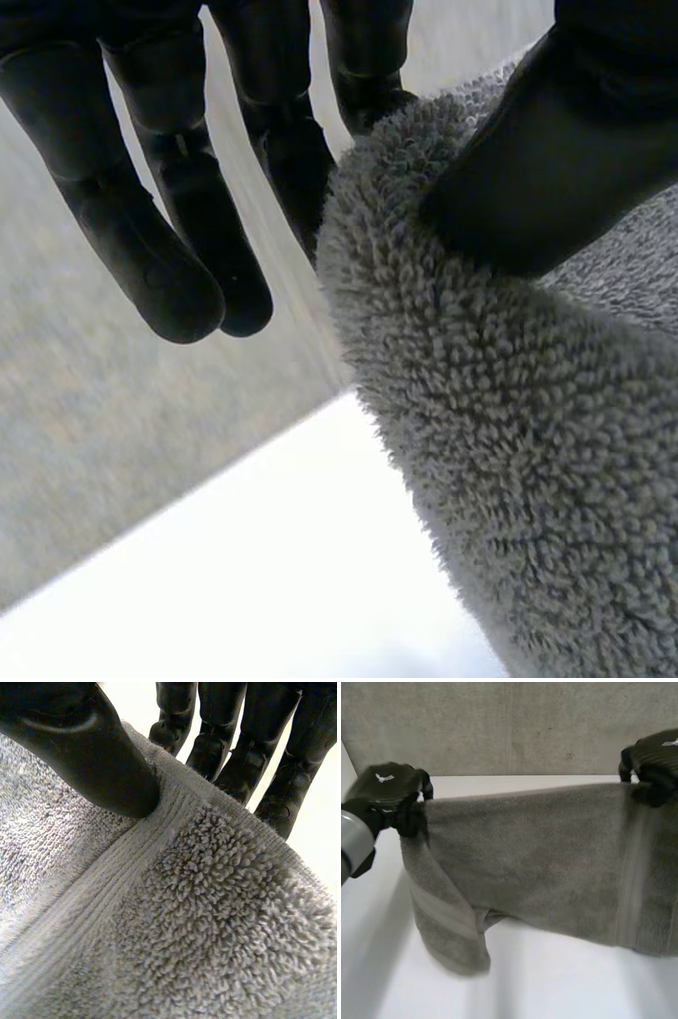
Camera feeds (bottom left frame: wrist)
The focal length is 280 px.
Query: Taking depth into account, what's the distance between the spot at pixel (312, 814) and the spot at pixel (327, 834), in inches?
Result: Approximately 2.1 inches
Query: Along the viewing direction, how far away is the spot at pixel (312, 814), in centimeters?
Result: Approximately 58.4 centimeters
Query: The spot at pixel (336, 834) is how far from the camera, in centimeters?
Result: Approximately 56.2 centimeters
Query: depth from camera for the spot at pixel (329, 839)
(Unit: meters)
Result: Approximately 0.571 meters
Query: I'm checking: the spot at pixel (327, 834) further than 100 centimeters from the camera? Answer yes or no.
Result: No
